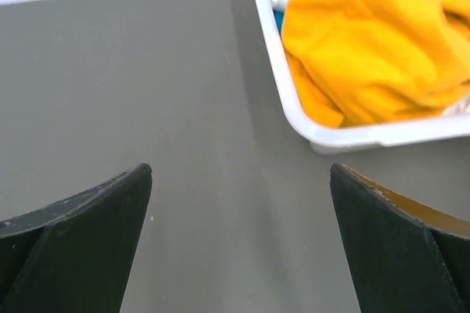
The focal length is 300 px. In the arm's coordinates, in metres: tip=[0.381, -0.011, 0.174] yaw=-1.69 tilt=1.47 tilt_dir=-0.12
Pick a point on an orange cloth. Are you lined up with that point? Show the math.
Orange cloth: pixel (389, 30)
Spot straight below the gripper: (251, 247)
Gap right in the image ≈ 0.105 m
Gap up in the image ≈ 0.110 m
Image right, in the arm's axes = (cos(yaw), sin(yaw)) = (cos(-1.69), sin(-1.69)) = (-0.119, -0.993)
Image up, in the arm's axes = (-sin(yaw), cos(yaw)) = (0.993, -0.119)
Move = gap right × image right + gap up × image up = 0.105 × (-0.119, -0.993) + 0.110 × (0.993, -0.119) = (0.097, -0.117) m
Target = tip + move = (0.381, -0.011) + (0.097, -0.117) = (0.478, -0.128) m
Length of the move = √(0.097² + (-0.117)²) = 0.152 m
Lined up (within 0.02 m)? 0.152 ≥ 0.02, so no
